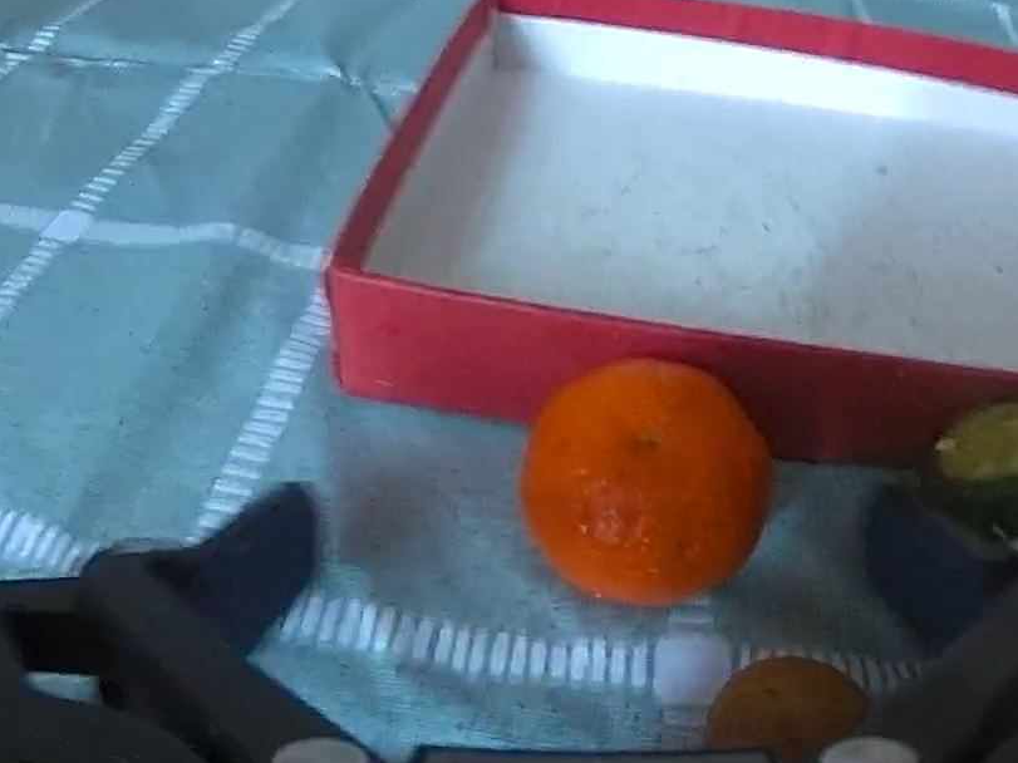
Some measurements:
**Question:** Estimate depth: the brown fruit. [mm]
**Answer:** 127 millimetres.

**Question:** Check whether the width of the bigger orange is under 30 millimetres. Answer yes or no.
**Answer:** No.

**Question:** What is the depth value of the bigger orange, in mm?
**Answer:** 148 millimetres.

